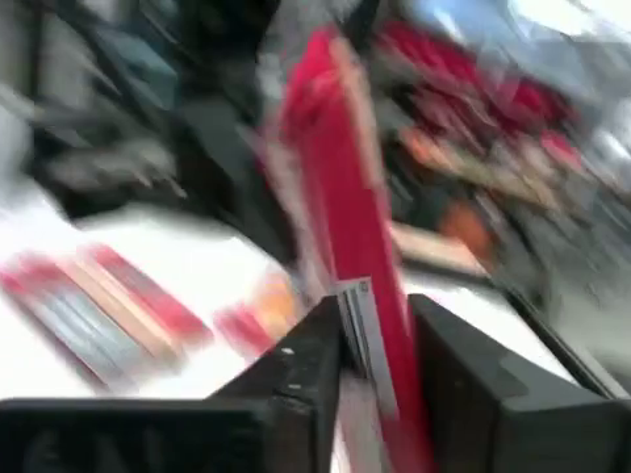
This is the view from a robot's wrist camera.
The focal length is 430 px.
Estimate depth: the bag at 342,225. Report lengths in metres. 0.08
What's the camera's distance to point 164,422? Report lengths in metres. 0.04
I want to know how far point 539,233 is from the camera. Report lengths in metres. 3.41
